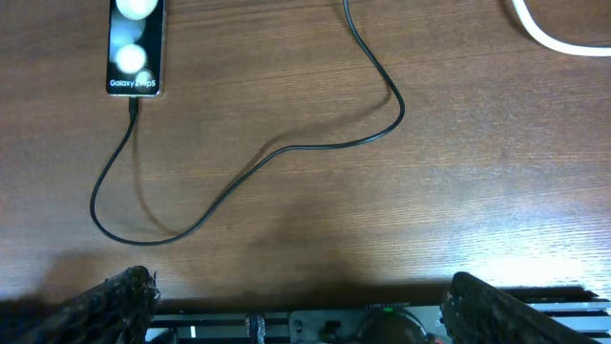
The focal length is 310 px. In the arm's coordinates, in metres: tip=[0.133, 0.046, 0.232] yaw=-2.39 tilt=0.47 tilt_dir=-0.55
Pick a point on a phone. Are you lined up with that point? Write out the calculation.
Phone: pixel (136, 37)
Going straight down, the gripper lands at: (334, 207)
Gap right in the image ~ -0.232 m
Gap up in the image ~ 0.198 m
Image right, in the arm's axes = (cos(yaw), sin(yaw)) = (cos(-2.39), sin(-2.39)) = (-0.731, -0.683)
Image up, in the arm's axes = (-sin(yaw), cos(yaw)) = (0.683, -0.731)
Move = gap right * image right + gap up * image up = -0.232 * (-0.731, -0.683) + 0.198 * (0.683, -0.731) = (0.305, 0.014) m
Goal = tip + move = (0.133, 0.046) + (0.305, 0.014) = (0.438, 0.060) m
Distance to move = sqrt(0.305**2 + 0.014**2) = 0.305 m
Lined up (within 0.02 m)? 0.305 >= 0.02, so no
